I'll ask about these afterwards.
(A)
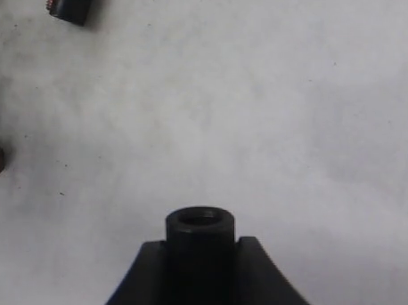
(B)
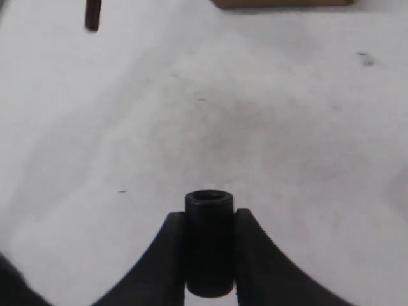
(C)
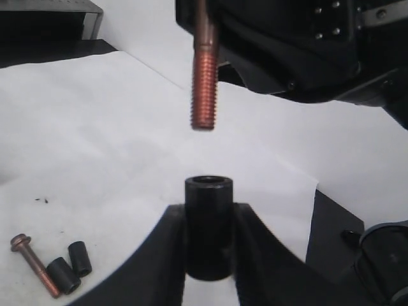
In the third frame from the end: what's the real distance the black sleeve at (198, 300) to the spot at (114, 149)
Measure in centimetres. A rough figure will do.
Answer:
I'd say 14 centimetres.
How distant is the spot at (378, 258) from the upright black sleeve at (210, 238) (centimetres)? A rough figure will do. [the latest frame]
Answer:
About 35 centimetres, straight-line.
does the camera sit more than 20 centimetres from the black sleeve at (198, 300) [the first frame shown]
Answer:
Nope.
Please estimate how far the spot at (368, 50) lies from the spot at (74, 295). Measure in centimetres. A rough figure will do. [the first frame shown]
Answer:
That's roughly 20 centimetres.
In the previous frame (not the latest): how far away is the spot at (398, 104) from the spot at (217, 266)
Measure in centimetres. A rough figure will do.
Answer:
Somewhere around 21 centimetres.
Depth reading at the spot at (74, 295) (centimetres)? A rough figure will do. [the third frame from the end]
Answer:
Depth: 24 centimetres.
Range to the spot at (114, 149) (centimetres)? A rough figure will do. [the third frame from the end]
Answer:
That's 23 centimetres.
